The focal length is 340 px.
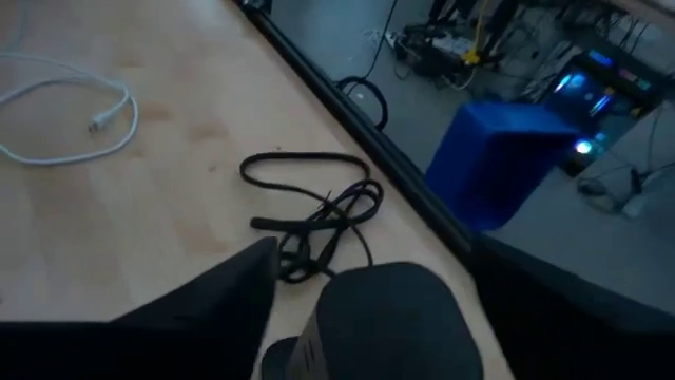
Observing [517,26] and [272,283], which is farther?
[517,26]

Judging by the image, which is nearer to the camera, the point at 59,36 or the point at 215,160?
the point at 215,160

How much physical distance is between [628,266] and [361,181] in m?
1.82

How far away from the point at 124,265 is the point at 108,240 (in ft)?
0.09

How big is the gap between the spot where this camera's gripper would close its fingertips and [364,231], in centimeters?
19.4

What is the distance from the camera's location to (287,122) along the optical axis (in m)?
0.38

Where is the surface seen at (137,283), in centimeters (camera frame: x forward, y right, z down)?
(23.1, -13.9, 6.3)

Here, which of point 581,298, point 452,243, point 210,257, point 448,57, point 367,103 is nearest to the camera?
point 581,298

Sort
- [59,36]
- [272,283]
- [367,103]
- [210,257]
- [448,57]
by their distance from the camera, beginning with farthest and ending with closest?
1. [448,57]
2. [367,103]
3. [59,36]
4. [210,257]
5. [272,283]

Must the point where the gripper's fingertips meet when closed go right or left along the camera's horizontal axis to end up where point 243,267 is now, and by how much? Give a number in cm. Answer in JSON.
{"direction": "left", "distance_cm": 3.3}

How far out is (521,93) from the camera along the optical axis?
2.25 meters

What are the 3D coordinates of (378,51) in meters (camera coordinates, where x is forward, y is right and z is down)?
(2.232, 0.243, -0.910)

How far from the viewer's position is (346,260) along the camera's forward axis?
10.87 inches

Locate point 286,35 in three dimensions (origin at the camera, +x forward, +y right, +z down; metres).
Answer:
(0.477, -0.076, -0.217)

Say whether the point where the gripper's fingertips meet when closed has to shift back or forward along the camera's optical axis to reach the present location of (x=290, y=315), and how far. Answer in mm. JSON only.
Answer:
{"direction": "forward", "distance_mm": 130}

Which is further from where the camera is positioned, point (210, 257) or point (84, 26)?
point (84, 26)

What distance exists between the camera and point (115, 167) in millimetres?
296

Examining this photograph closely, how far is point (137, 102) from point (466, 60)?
2.10 m

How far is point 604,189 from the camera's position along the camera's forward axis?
74.66 inches

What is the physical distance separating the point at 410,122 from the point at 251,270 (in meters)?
1.82

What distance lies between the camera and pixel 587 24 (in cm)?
201.6

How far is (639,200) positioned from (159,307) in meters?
2.51

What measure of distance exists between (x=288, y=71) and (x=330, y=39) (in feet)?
6.38

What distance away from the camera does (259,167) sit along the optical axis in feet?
1.08

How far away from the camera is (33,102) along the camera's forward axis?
0.32 m

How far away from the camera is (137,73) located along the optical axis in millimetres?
384

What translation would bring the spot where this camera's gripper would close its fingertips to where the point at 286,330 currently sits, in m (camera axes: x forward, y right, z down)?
(0.122, -0.048, 0.077)
